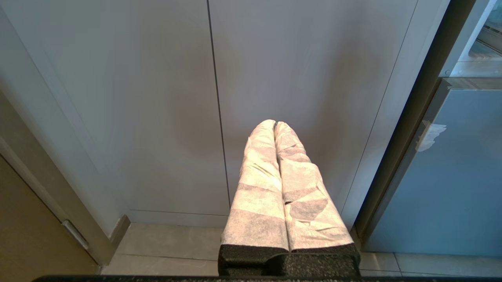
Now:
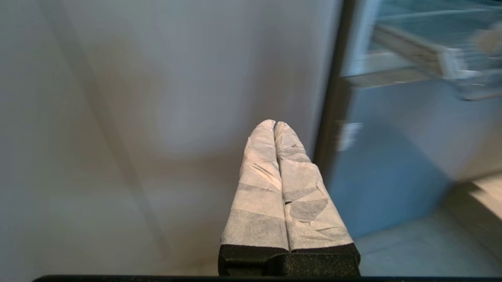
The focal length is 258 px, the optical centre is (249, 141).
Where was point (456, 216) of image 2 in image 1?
out of view
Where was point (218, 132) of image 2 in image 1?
[305, 109]
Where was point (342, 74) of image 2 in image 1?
[442, 74]
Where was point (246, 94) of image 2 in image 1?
[339, 78]
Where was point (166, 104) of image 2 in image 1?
[270, 75]
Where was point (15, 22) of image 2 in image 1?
out of view
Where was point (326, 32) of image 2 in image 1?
[433, 29]
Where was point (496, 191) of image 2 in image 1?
out of view
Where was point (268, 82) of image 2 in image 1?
[363, 70]
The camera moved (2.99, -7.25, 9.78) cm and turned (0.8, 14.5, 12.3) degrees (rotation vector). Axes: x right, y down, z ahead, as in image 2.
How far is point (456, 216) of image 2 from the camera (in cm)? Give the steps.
Match in image 1: out of view, so can't triangulate
Depth by eye: about 121.0 cm
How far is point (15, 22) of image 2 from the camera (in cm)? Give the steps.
Match in image 1: out of view, so can't triangulate
Depth by eye: about 41.6 cm
